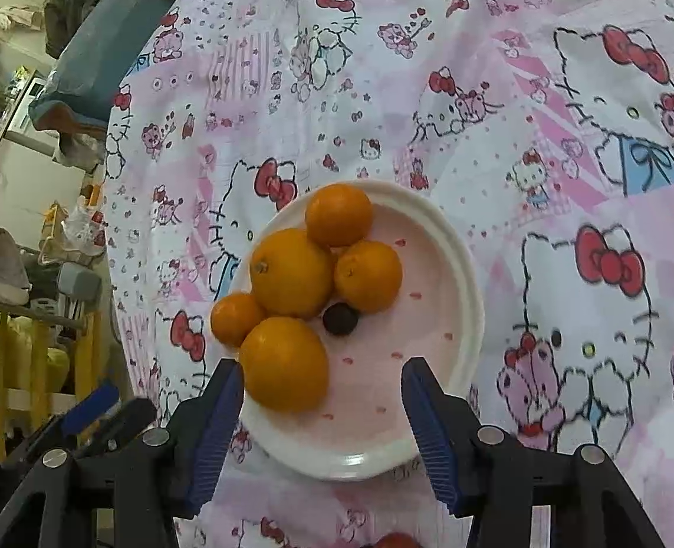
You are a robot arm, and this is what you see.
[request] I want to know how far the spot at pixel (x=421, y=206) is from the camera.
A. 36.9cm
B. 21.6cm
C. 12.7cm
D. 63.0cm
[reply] B. 21.6cm
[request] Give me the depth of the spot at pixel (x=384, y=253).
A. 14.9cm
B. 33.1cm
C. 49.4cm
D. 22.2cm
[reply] D. 22.2cm
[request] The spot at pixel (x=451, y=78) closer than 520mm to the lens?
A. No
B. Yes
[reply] B. Yes
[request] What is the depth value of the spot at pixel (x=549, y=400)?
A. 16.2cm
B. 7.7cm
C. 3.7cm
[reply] A. 16.2cm
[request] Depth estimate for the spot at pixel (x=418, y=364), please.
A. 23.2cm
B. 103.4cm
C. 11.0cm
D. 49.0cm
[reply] C. 11.0cm
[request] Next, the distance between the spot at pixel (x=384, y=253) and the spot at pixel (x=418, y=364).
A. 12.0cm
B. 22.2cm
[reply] A. 12.0cm
